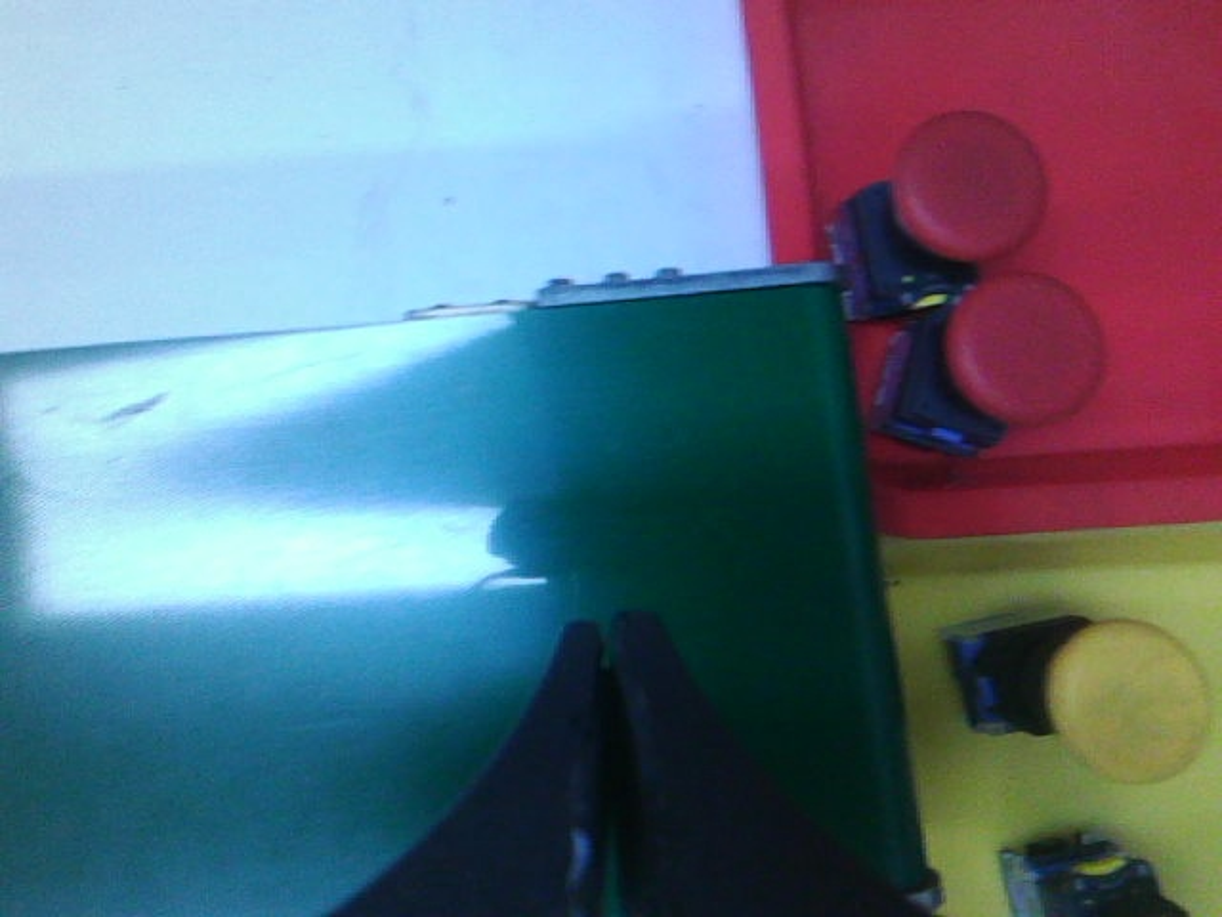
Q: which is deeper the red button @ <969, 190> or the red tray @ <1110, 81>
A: The red tray.
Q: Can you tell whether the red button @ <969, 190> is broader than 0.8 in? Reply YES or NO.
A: YES.
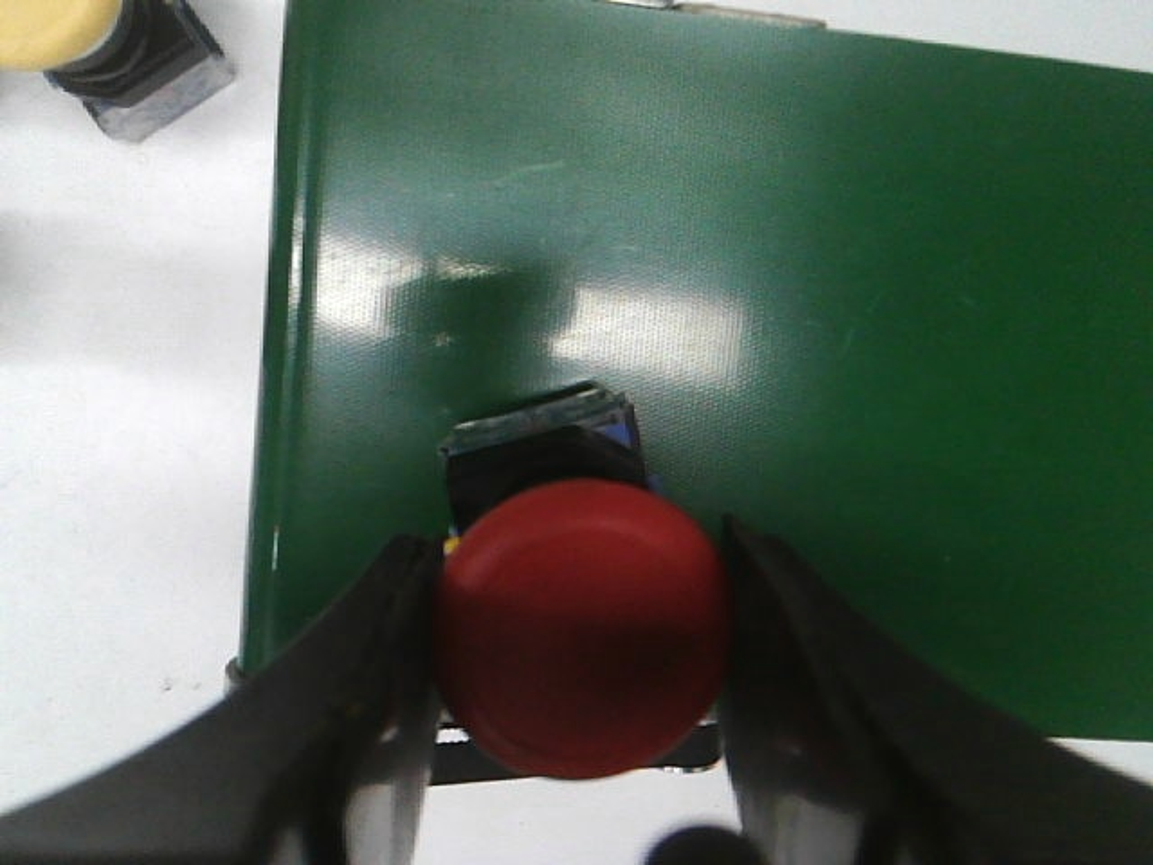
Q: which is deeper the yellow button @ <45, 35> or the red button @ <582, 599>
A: The yellow button.
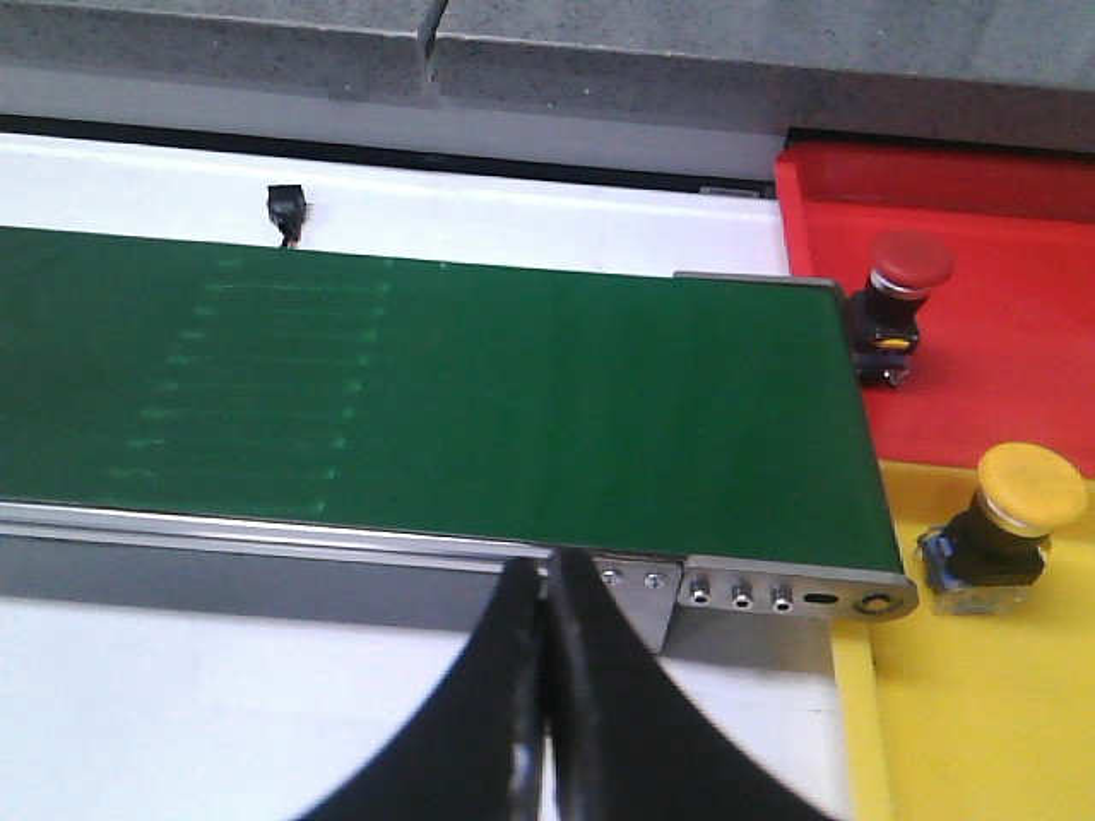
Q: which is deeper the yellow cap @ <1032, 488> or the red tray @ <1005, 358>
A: The red tray.
